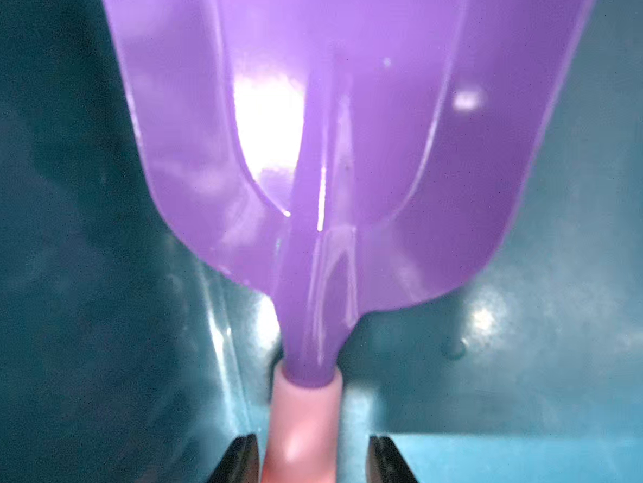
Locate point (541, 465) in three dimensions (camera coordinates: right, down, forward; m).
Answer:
(0.060, 0.056, 0.099)

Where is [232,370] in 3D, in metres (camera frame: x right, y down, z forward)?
(-0.025, 0.034, 0.102)

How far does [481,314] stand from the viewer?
0.087m

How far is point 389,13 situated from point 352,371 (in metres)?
0.077

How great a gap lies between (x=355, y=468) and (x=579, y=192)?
3.56 inches

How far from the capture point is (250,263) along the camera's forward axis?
82mm

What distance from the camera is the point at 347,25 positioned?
63 mm

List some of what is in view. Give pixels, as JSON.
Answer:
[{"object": "purple shovel", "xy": [325, 113]}]

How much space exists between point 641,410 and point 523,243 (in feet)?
0.167

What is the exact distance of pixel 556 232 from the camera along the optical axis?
79 millimetres

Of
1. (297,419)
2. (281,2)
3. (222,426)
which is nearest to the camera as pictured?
(281,2)

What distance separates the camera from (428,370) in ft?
0.309

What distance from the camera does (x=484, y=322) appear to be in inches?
3.45

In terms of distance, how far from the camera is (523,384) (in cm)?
9.2

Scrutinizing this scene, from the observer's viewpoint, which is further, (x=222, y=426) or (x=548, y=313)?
(x=222, y=426)

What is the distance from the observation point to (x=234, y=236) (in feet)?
0.264

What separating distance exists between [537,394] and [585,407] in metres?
0.012
